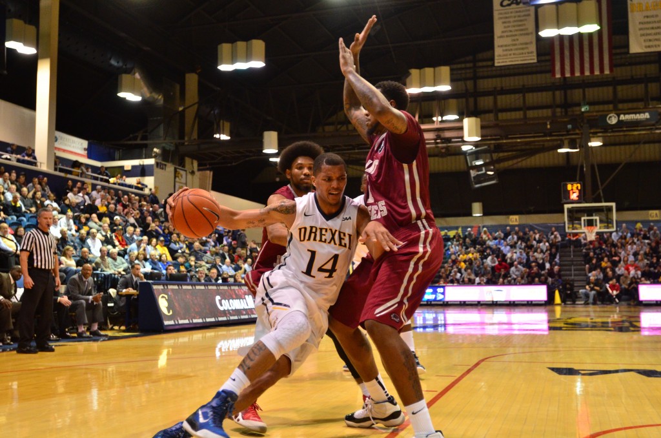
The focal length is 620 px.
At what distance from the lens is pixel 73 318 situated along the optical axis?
1062 centimetres

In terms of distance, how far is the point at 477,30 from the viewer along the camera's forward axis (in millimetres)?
24891

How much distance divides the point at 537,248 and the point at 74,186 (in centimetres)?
1923

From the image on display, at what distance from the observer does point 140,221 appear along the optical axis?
61.9 feet

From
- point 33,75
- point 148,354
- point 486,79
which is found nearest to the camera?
point 148,354

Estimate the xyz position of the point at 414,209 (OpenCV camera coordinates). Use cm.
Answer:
(47, -5, 343)

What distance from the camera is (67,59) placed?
21922mm

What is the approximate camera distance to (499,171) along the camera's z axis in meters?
31.7

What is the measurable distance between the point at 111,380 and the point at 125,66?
61.9 feet

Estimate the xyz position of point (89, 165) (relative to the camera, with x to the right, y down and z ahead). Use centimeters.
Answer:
(-915, -202, 2345)

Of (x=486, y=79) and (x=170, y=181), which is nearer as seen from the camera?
(x=170, y=181)

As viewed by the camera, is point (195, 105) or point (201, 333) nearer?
point (201, 333)

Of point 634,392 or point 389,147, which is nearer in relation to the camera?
point 389,147

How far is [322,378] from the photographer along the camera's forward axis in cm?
576

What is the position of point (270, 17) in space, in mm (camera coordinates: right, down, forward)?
(-1991, -6727, 20609)

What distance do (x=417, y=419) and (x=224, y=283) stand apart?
37.7 feet

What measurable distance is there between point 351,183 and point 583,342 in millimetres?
26914

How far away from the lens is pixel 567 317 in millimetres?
15695

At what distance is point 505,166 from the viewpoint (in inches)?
1283

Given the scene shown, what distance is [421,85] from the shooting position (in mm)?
20891

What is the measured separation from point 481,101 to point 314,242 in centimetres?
2924

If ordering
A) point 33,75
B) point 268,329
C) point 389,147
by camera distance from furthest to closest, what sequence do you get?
point 33,75, point 268,329, point 389,147

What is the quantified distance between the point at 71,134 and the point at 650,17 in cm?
2143
